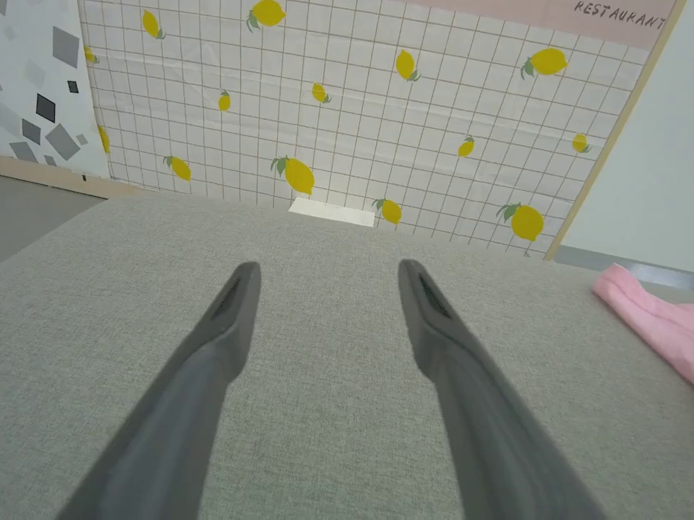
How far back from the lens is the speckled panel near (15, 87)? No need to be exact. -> 85 centimetres
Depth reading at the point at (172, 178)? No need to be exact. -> 95 centimetres
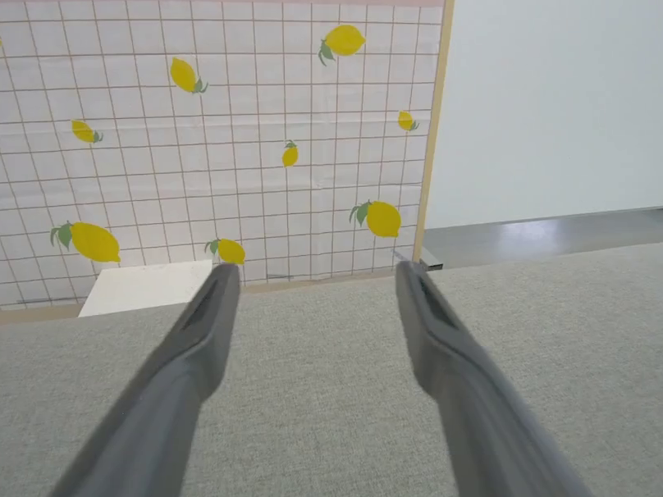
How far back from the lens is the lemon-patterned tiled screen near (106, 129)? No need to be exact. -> 65 centimetres
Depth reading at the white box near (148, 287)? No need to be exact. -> 72 centimetres
